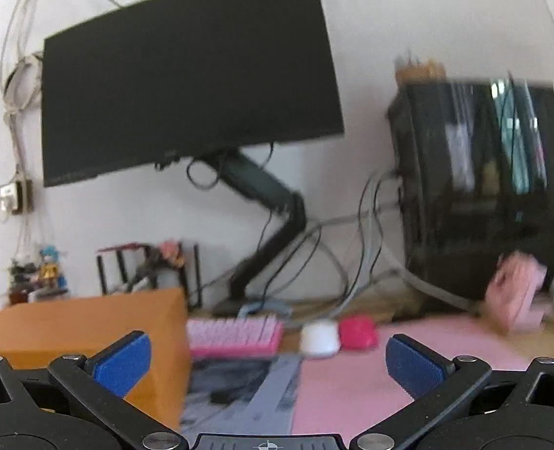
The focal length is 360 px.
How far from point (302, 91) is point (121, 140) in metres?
0.33

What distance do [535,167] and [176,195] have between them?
81.5cm

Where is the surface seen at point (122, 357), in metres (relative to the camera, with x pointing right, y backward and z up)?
(-0.049, -0.104, -0.042)

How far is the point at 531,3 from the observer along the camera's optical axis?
0.73m

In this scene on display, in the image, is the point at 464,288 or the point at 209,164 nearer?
the point at 464,288

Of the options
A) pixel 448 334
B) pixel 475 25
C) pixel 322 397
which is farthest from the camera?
pixel 475 25

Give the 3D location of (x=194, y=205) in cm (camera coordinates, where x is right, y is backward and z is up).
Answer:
(-19.8, -86.5, 4.8)

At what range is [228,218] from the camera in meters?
0.86

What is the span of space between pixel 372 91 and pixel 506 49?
0.43m

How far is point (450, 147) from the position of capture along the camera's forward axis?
62.3 cm

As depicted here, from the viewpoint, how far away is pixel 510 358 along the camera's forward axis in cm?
36.9

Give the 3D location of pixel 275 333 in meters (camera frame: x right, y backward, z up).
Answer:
(-0.002, -0.573, -0.175)

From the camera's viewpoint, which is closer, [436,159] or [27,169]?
[436,159]

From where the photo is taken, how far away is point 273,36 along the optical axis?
0.58 meters

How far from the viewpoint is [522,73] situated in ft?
2.47

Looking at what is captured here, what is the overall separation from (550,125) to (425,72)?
0.953 feet

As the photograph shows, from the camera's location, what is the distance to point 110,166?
0.62m

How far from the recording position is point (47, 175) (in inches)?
24.86

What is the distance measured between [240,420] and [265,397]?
0.06 metres

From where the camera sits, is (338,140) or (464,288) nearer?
(464,288)

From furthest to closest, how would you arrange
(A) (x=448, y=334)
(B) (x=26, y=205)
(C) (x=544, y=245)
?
(B) (x=26, y=205) > (C) (x=544, y=245) > (A) (x=448, y=334)

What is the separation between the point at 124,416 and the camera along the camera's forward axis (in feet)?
0.20

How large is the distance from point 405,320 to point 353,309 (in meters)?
0.13
